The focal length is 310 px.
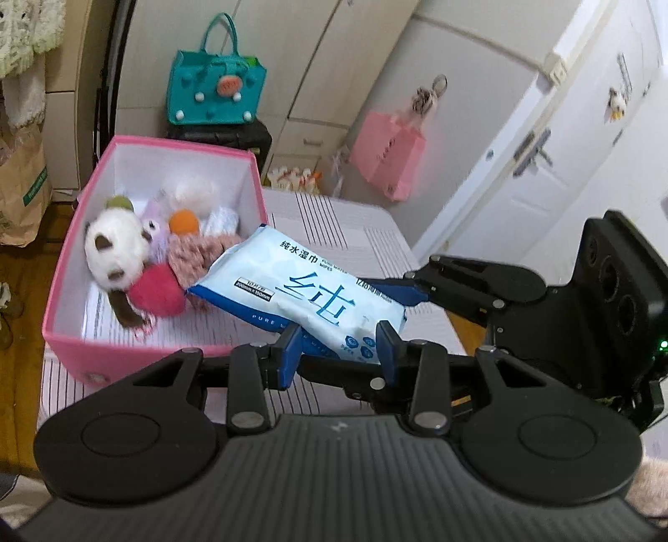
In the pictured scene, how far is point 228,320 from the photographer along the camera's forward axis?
0.33 meters

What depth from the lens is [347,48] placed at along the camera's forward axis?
1028mm

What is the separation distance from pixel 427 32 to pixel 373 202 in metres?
0.79

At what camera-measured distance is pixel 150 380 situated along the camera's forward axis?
72 mm

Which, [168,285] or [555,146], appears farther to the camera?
[555,146]

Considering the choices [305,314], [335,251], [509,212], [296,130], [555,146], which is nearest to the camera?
[305,314]

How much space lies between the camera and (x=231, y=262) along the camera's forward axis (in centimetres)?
17.9

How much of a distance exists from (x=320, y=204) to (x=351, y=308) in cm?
42.0

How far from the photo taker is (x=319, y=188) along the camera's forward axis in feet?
4.80

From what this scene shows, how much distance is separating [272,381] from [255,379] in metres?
0.02

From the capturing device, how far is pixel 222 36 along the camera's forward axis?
77.1 centimetres

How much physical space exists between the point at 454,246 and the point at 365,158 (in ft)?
1.65

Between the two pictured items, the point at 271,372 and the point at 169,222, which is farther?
the point at 169,222

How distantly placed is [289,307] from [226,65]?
0.85m

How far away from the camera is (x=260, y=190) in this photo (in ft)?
1.21

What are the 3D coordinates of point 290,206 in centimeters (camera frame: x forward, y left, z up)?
(53.3, 8.0, 9.0)

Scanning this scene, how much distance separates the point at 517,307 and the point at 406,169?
0.97 metres

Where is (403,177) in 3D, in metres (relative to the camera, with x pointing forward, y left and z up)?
(1.083, -0.239, 0.290)

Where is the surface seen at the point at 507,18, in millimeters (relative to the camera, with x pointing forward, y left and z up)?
(701, -584, 822)

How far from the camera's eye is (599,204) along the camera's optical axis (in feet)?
4.04

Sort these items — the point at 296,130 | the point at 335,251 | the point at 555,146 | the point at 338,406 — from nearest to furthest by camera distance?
the point at 338,406 → the point at 335,251 → the point at 555,146 → the point at 296,130

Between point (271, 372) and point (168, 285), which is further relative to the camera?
point (168, 285)

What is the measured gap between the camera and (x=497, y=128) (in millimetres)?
825
